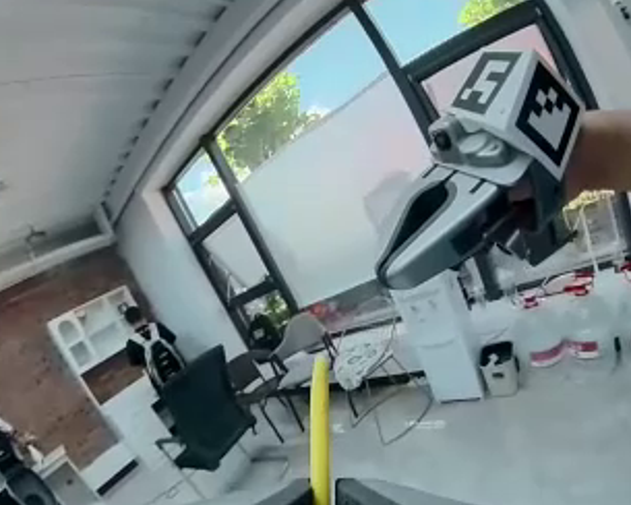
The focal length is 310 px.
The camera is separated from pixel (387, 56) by 213.4 centimetres.
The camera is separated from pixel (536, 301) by 157.3 centimetres.
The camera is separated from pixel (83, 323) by 337.9 centimetres.
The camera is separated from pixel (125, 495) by 242.1 centimetres.
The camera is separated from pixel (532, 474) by 101.2 centimetres.
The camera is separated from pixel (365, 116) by 243.6 centimetres.
